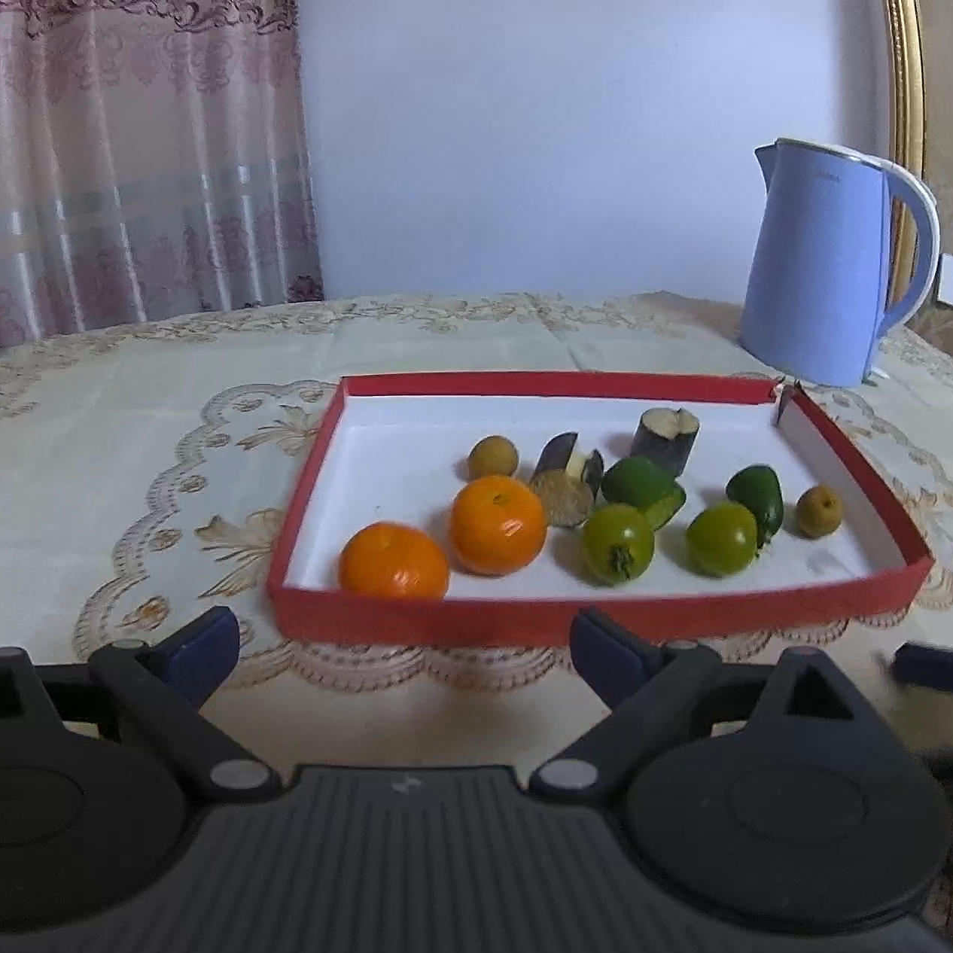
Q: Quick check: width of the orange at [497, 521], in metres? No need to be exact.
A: 0.04 metres
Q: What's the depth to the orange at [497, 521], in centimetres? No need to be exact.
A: 23 centimetres
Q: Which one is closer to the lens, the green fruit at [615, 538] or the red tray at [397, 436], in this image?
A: the green fruit
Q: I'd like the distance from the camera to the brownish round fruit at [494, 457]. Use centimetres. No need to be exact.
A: 28 centimetres
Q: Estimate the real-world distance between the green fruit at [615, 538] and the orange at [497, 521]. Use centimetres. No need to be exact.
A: 5 centimetres
